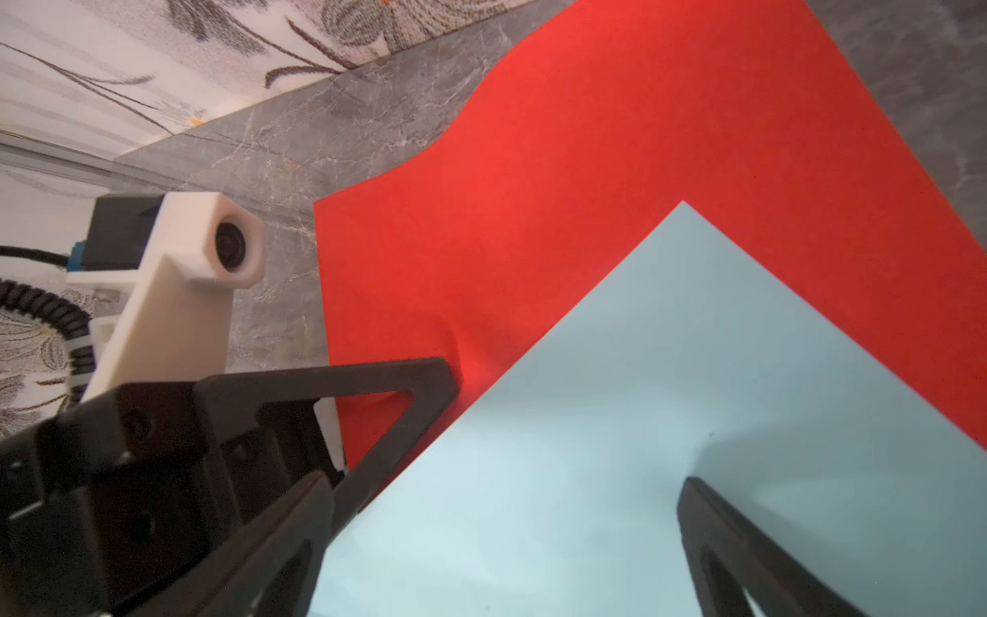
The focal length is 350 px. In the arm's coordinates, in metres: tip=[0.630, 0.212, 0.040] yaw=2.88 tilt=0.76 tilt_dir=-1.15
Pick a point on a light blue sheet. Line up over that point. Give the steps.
Light blue sheet: at (694, 374)
Spot straight below the gripper: (539, 470)
Gap right in the picture ≈ 0.046 m
Gap up in the picture ≈ 0.032 m
Picture right, in the arm's axes = (cos(yaw), sin(yaw)) = (cos(2.88), sin(2.88)) = (-0.966, 0.259)
Picture up, in the arm's axes = (-sin(yaw), cos(yaw)) = (-0.259, -0.966)
Move = gap right × picture right + gap up × picture up = 0.046 × (-0.966, 0.259) + 0.032 × (-0.259, -0.966) = (-0.053, -0.019) m
Target = tip + move = (0.630, 0.212) + (-0.053, -0.019) = (0.577, 0.193) m
Length of the move = √((-0.053)² + (-0.019)²) = 0.056 m
Lined up before moving (within 0.02 m)? 0.056 ≥ 0.02, so no
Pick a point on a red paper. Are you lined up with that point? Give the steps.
Red paper: at (653, 104)
Spot straight below the gripper: (539, 470)
Gap right in the picture ≈ 0.038 m
Gap up in the picture ≈ 0.110 m
Picture right, in the arm's axes = (cos(yaw), sin(yaw)) = (cos(2.88), sin(2.88)) = (-0.966, 0.259)
Picture up, in the arm's axes = (-sin(yaw), cos(yaw)) = (-0.259, -0.966)
Move = gap right × picture right + gap up × picture up = 0.038 × (-0.966, 0.259) + 0.110 × (-0.259, -0.966) = (-0.065, -0.096) m
Target = tip + move = (0.630, 0.212) + (-0.065, -0.096) = (0.565, 0.116) m
Length of the move = √((-0.065)² + (-0.096)²) = 0.116 m
Lined up (within 0.02 m)? 0.116 ≥ 0.02, so no
